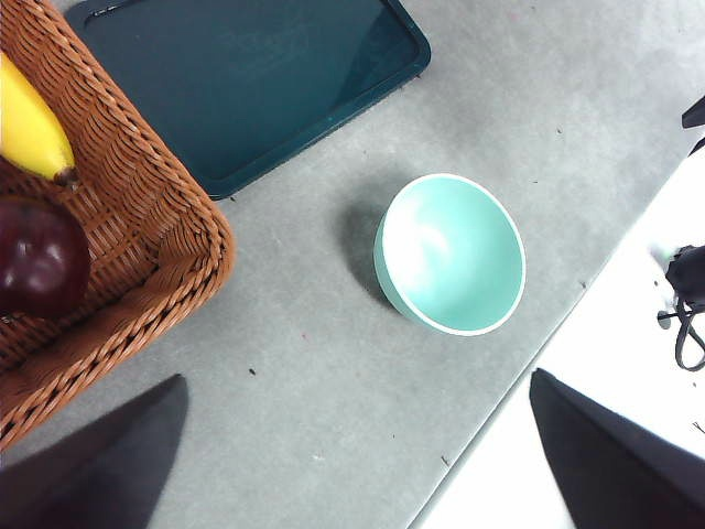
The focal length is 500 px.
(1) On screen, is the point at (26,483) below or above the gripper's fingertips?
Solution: Below.
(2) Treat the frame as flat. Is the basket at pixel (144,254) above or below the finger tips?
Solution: Above.
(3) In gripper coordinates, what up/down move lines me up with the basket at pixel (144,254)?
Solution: Down by 3.4 cm.
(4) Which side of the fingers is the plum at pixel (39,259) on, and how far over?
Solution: Left by 15.6 cm.
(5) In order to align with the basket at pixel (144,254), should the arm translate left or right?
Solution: Left.
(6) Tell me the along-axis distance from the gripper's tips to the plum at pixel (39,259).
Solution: About 12.3 cm.
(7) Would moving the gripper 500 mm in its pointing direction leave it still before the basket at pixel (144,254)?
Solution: No.
